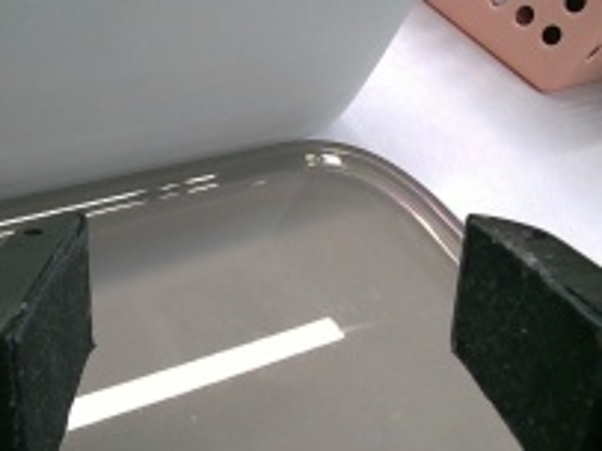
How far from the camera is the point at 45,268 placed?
0.082 meters

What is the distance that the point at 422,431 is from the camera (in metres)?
0.151

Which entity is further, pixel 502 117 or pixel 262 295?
pixel 502 117

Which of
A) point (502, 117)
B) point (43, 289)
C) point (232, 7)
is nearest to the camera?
point (43, 289)

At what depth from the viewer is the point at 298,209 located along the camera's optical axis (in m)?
0.183

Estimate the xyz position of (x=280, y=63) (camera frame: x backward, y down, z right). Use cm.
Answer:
(-16.6, -4.1, -0.6)

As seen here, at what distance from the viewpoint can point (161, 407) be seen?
5.05 inches

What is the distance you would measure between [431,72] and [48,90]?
194mm

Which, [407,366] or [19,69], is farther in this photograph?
[407,366]

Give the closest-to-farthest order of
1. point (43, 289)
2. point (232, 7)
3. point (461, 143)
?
point (43, 289), point (232, 7), point (461, 143)

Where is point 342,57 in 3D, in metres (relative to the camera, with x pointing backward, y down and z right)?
(-0.184, -0.046, 0.011)

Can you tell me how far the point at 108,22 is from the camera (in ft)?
0.395

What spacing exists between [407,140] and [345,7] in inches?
3.21

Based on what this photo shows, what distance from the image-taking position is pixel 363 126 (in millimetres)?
234

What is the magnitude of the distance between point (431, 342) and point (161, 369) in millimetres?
72

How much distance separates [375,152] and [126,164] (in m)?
0.095

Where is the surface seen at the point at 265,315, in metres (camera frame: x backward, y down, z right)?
(-0.155, 0.022, -0.009)

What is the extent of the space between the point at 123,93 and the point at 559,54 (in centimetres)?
22.1

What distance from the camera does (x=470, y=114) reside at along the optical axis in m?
0.271

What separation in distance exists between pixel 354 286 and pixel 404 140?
8.3cm

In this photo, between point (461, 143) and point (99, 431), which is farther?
point (461, 143)

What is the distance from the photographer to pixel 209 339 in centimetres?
14.4

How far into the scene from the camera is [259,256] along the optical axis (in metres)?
0.166
